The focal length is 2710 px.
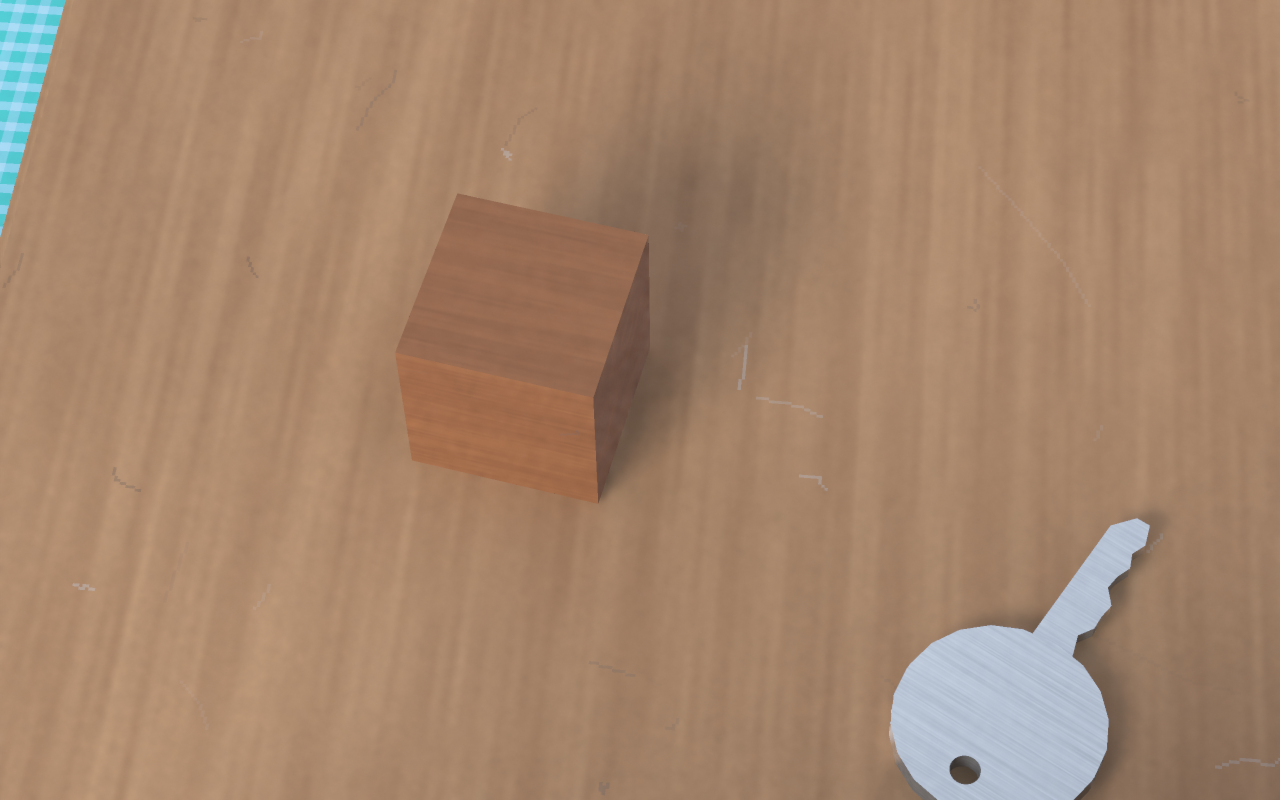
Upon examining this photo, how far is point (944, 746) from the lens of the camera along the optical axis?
34.4cm

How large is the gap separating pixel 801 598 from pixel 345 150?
3.93 inches

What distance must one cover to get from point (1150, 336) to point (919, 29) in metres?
0.064

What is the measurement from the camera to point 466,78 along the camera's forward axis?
0.408 metres

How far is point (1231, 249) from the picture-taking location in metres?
0.390

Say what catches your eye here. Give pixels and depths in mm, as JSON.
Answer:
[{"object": "key", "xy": [1014, 696], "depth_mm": 348}]

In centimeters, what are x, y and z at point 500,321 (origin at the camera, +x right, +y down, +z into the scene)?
(-1.8, -1.0, 35.2)

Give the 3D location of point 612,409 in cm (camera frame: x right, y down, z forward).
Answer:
(-0.4, 0.1, 36.2)

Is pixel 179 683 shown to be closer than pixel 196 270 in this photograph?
Yes

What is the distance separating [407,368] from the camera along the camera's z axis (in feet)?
1.154

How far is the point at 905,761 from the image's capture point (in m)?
0.343

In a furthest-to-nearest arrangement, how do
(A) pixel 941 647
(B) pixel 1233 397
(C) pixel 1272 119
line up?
(C) pixel 1272 119
(B) pixel 1233 397
(A) pixel 941 647

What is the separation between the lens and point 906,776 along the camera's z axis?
344 mm

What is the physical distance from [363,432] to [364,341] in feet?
0.050

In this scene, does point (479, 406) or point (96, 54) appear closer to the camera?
point (479, 406)

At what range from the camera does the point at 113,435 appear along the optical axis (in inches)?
14.75

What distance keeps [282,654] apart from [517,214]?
6.6 cm

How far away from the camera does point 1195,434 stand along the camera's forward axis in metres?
0.373
